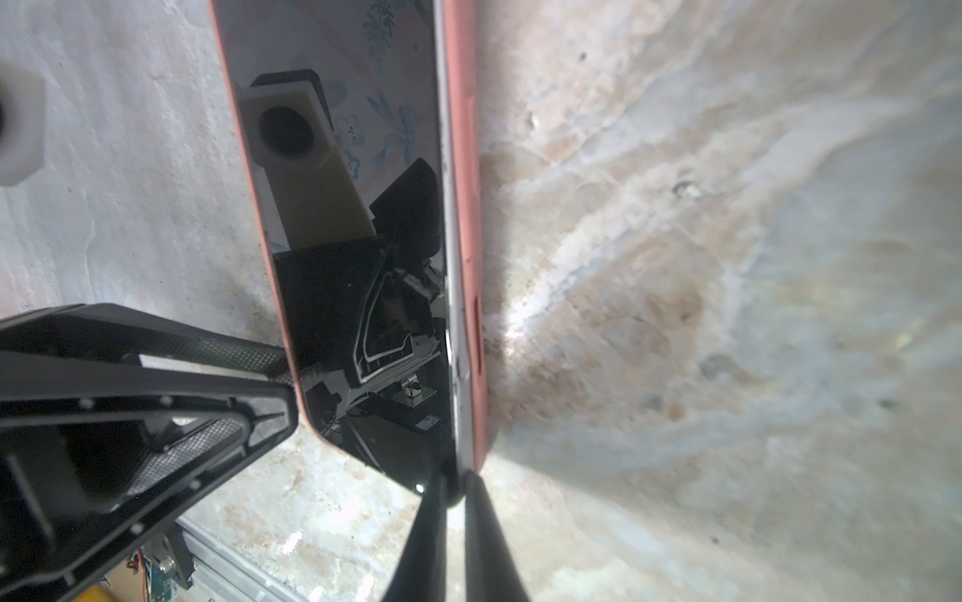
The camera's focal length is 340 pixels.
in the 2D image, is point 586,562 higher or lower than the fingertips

lower

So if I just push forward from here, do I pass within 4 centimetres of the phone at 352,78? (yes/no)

no

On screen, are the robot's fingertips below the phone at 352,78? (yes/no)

yes

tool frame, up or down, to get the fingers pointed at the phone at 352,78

up

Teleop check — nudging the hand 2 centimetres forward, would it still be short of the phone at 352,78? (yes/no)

yes

